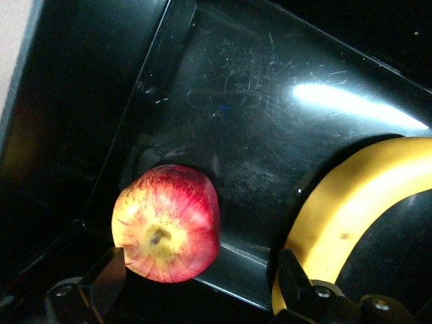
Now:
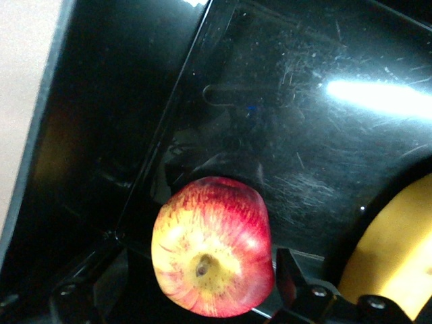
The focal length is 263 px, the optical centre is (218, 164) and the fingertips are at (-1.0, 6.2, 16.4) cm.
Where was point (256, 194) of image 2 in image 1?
[205, 178]
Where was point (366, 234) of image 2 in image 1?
[301, 212]
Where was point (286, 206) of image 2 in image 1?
[235, 191]
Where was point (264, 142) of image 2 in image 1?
[214, 135]
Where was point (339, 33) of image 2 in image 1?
[272, 43]
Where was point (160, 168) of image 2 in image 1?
[123, 160]
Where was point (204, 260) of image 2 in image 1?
[157, 232]
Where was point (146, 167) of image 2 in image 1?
[109, 159]
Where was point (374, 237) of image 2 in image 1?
[305, 214]
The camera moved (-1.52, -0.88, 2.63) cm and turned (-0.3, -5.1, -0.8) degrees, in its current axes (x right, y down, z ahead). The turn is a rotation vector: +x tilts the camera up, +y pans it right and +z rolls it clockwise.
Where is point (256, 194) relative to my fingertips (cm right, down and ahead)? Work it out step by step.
Match in image 1: (205, 178)
Lens distortion: small
Without the rotation = (205, 178) rotated by (0.3, 5.1, 0.8) degrees = (228, 177)
Disparity in x = 228 - 256 = -28 px
Pixels from centre = 228 - 218 = 10 px
Depth = (focal length × move right - pixels from centre × move ahead) / disparity = (263 × (-1.52) - 10 × 2.63) / (-28) = (-399.76 - 26.3) / (-28) = -426.06 / (-28) = 15.2 cm
Right of the camera = (x - centre x) × depth / focal length = (256 - 218) × 15.2 / 263 = 2.2 cm
Down from the camera = (y - centre y) × depth / focal length = (194 - 164) × 15.2 / 263 = 1.7 cm
Offset = (right, down, depth) - fingertips = (2.2, 1.7, 15.2) - (-1.0, 6.2, 16.4) = (3.2, -4.5, -1.2) cm
Would the fingertips close on that exact spot? no
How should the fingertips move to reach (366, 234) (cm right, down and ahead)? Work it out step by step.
Match in image 1: (301, 212)
Lens distortion: small
Without the rotation = (301, 212) rotated by (0.3, 5.1, 0.8) degrees = (327, 213)
Disparity in x = 327 - 366 = -39 px
Pixels from centre = 327 - 218 = 109 px
Depth = (focal length × move right - pixels from centre × move ahead) / disparity = (263 × (-1.52) - 109 × 2.63) / (-39) = (-399.76 - 286.67) / (-39) = -686.43 / (-39) = 17.6 cm
Right of the camera ≈ 10.1 cm
Down from the camera ≈ 4.7 cm
Offset = (right, down, depth) - fingertips = (10.1, 4.7, 17.6) - (-1.0, 6.2, 16.4) = (11.1, -1.5, 1.2) cm
Would the fingertips close on that exact spot? no
